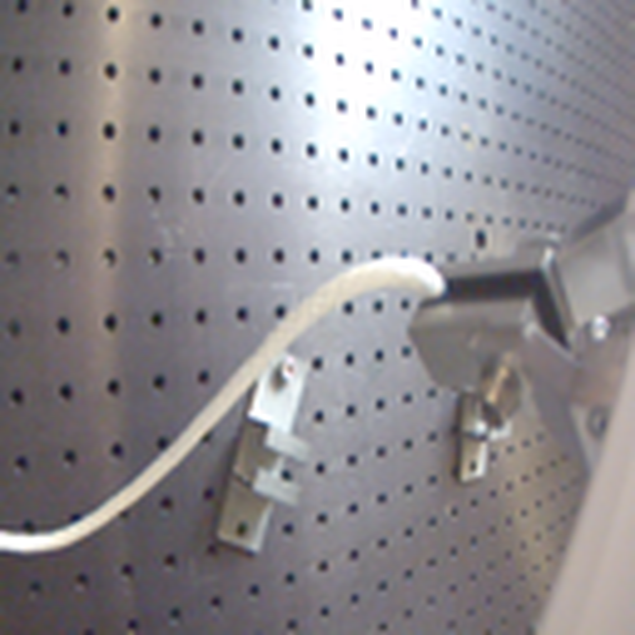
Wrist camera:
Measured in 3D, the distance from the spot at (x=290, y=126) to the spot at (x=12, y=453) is 20.7 cm.
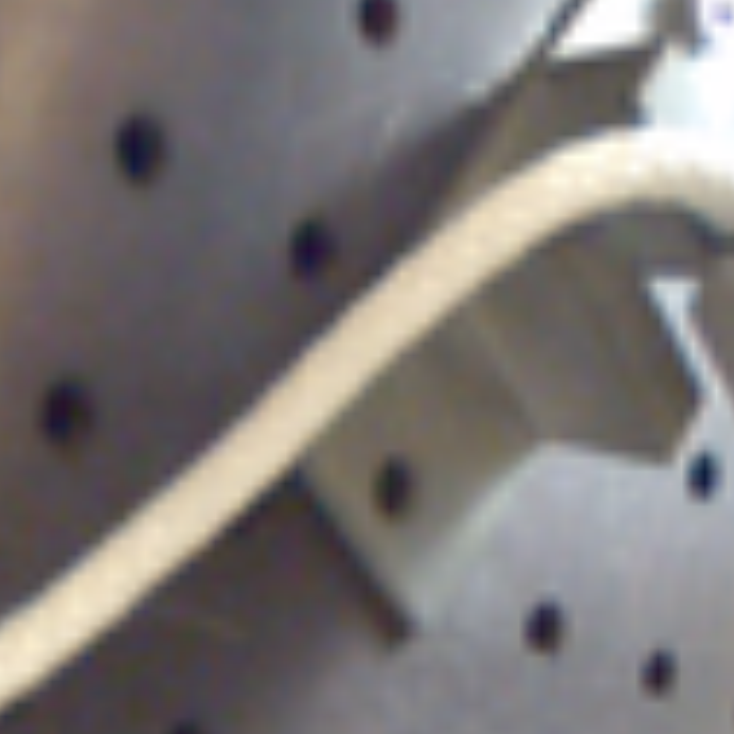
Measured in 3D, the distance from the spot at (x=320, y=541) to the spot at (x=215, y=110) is 4.3 cm.
